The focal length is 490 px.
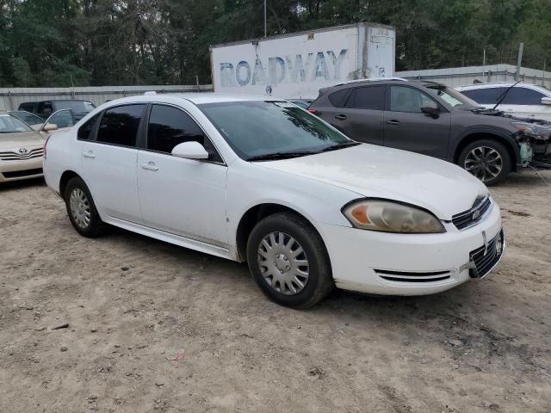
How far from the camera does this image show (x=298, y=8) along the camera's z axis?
35656 mm

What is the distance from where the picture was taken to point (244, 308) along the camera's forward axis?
3625 millimetres

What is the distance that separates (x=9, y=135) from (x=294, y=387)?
8.39 metres

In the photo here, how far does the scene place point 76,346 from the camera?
3170 millimetres

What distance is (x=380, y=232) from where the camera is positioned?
3.08 m

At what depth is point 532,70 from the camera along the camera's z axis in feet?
73.1

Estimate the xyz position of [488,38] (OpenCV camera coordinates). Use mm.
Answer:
(17452, -13785, 39781)

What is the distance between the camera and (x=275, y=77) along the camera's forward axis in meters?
16.0

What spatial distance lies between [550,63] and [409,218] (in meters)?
52.8

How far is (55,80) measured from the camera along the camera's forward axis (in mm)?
31578

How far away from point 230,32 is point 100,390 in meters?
36.1

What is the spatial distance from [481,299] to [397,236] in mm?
1116

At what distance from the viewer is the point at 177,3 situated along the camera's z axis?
3756cm

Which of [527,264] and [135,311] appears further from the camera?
[527,264]

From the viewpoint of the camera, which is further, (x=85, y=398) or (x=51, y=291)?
(x=51, y=291)

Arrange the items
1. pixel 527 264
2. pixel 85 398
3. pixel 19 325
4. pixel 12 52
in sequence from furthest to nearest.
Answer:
pixel 12 52
pixel 527 264
pixel 19 325
pixel 85 398

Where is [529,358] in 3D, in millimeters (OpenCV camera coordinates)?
(1510, 905, 2893)

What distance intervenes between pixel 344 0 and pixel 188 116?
3129 cm

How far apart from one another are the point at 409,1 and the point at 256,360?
32.1 metres

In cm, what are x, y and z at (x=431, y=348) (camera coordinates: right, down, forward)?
(98, 88, 304)

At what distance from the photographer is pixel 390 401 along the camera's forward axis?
2.56m

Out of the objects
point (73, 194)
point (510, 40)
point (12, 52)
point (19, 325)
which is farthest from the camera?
point (510, 40)

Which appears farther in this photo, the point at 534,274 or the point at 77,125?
the point at 77,125
